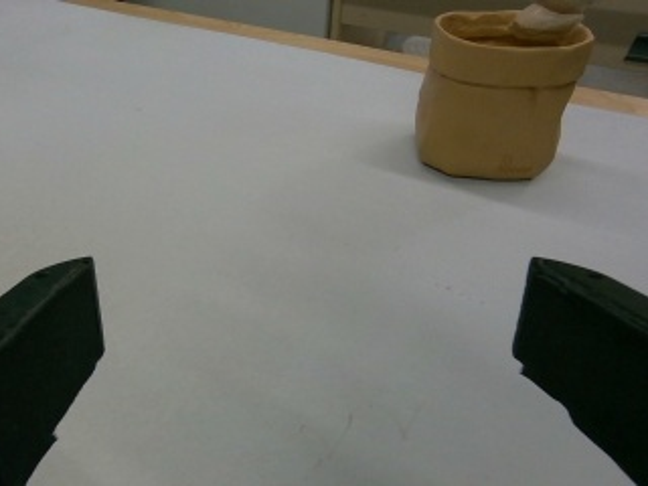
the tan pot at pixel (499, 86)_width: 71 mm
